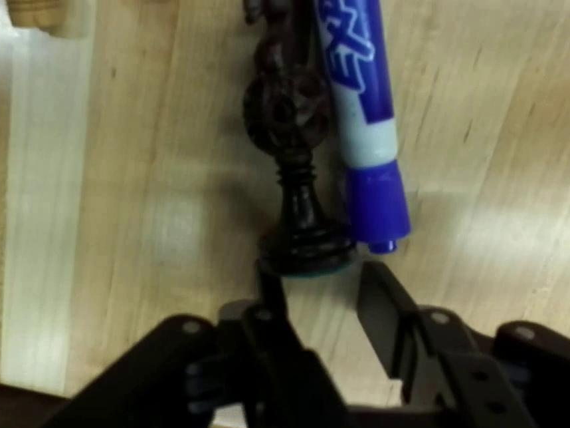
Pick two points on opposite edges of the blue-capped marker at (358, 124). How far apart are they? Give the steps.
Real size ≈ 1.6 cm
Endpoints: (339, 128), (394, 119)
Size in pixels = √((394 − 339)² + (128 − 119)²) = 56 px
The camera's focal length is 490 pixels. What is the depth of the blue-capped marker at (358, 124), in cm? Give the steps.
Depth = focal length × real size / size in pixels = 490 × 1.6 / 56 = 14.0 cm
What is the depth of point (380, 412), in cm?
9.4
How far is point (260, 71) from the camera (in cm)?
13.9
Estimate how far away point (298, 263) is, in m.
0.146
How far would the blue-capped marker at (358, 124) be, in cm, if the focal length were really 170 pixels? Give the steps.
Depth = focal length × real size / size in pixels = 170 × 1.6 / 56 = 4.9 cm
